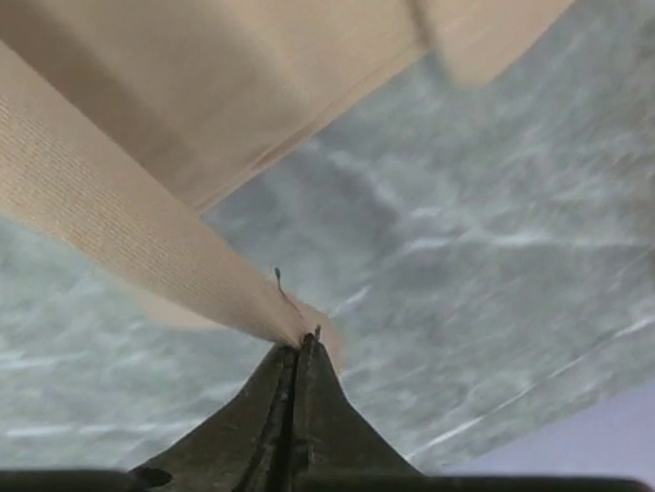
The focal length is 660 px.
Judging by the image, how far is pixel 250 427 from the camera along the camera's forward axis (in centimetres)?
9.3

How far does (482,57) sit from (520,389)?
194mm

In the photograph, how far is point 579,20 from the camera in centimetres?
20.1

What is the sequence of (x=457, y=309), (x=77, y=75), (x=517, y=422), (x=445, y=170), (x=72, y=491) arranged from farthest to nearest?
(x=517, y=422)
(x=457, y=309)
(x=445, y=170)
(x=77, y=75)
(x=72, y=491)

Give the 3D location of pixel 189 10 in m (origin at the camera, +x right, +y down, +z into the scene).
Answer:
(-0.036, -0.061, 0.171)

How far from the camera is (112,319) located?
0.236 m

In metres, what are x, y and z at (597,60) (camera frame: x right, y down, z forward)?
(0.086, -0.059, 0.212)

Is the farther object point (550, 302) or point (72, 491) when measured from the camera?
point (550, 302)

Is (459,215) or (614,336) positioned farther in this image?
(614,336)

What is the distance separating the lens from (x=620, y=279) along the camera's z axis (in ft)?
0.958

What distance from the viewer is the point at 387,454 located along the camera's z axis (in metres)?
0.082

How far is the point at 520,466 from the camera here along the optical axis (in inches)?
15.00

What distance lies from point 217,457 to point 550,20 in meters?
0.171

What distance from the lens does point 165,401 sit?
0.274m

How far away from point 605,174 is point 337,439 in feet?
0.644

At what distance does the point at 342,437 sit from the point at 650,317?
0.914 ft

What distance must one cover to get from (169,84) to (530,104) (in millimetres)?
116

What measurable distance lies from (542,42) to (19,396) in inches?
8.93

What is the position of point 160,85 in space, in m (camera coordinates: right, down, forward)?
(-0.046, -0.044, 0.183)

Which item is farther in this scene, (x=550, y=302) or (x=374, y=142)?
(x=550, y=302)

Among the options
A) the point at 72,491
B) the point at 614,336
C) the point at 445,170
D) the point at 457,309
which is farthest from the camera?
the point at 614,336

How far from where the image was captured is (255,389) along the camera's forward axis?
0.364 feet

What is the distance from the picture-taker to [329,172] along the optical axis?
0.216 metres
